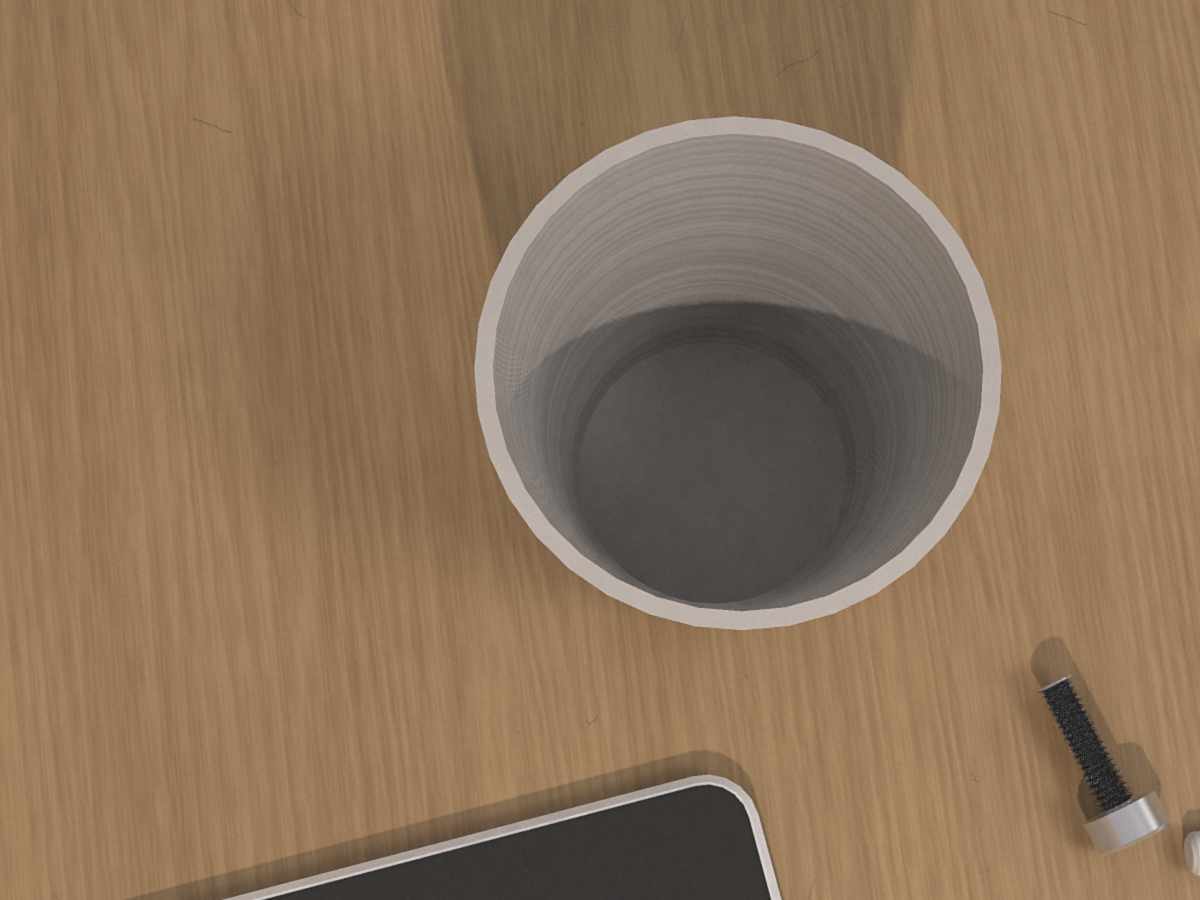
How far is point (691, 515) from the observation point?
1.481 feet

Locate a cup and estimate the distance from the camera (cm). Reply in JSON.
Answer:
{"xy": [738, 373], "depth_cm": 45.7}

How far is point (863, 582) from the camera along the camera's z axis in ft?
1.17

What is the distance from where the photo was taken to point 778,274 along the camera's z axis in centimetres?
42.2

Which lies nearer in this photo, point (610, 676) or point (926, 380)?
point (926, 380)

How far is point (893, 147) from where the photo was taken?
1.544 ft

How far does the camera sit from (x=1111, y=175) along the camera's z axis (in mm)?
469

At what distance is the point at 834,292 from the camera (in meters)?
0.42

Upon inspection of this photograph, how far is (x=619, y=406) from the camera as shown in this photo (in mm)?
456

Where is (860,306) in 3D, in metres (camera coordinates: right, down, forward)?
(0.048, -0.026, 0.412)

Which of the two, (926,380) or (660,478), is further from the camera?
(660,478)

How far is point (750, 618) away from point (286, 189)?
166 millimetres

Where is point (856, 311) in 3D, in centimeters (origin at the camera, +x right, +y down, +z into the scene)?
(4.7, -2.6, 41.4)

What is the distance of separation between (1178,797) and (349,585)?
0.17m

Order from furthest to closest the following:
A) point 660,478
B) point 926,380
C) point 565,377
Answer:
point 660,478 > point 565,377 > point 926,380

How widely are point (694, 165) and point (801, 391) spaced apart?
87mm

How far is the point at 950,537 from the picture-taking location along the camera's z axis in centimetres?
45.5

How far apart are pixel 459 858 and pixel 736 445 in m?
0.10
